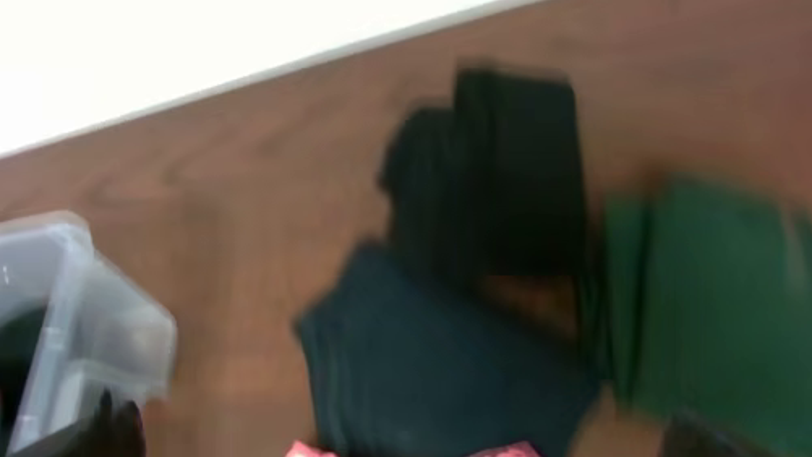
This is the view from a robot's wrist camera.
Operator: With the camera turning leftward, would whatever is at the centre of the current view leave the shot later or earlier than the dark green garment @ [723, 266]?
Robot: later
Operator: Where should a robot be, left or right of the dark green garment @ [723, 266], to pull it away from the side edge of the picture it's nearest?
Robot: left
